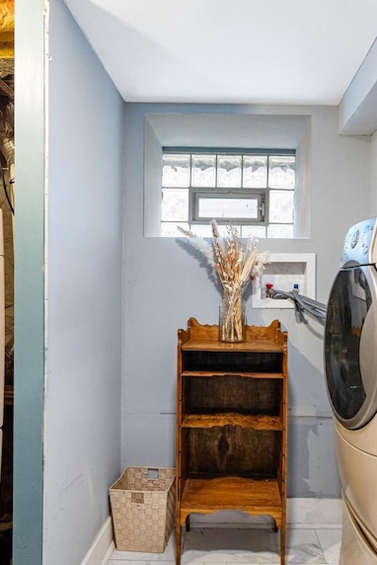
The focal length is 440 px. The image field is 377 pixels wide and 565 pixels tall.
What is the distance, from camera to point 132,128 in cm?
242

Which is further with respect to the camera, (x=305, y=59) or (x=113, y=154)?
(x=113, y=154)

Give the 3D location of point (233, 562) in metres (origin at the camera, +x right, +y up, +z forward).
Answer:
(0.21, -1.27, 1.94)

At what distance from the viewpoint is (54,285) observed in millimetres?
1517

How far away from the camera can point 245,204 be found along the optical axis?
101 inches

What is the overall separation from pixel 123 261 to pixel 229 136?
0.90m

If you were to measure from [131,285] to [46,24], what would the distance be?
4.13ft

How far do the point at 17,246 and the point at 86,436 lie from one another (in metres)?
0.82

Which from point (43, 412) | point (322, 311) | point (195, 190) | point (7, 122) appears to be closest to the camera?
point (43, 412)

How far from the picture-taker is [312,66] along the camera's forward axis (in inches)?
75.4

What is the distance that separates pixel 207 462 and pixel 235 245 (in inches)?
45.3

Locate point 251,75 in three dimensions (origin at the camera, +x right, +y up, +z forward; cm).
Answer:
(29, 94, 202)

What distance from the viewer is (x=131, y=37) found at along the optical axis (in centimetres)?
178

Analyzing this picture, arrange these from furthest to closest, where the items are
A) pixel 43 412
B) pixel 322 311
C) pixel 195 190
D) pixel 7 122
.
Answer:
pixel 195 190
pixel 322 311
pixel 7 122
pixel 43 412

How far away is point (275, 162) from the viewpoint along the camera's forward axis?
2.59 metres

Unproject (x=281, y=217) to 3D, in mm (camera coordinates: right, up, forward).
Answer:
(557, 379, 2571)

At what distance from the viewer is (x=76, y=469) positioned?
1701 mm

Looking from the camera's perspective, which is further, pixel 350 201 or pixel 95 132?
pixel 350 201

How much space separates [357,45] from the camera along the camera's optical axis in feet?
5.67

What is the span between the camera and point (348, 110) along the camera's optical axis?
2062mm

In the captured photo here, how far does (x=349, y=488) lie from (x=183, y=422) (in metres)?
0.76

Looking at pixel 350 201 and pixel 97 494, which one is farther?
pixel 350 201

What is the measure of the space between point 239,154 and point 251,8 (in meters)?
1.07
